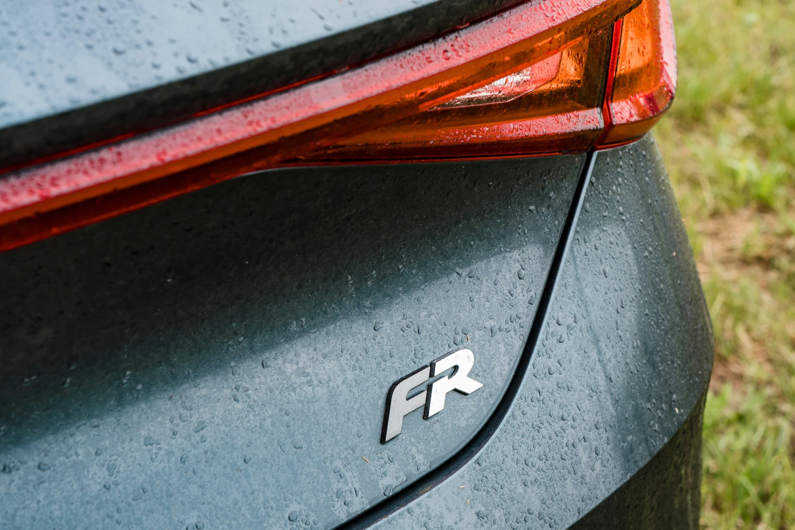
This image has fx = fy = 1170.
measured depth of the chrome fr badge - 0.72 m
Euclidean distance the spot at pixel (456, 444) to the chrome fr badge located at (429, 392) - 0.04 m
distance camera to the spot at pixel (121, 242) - 0.63 m
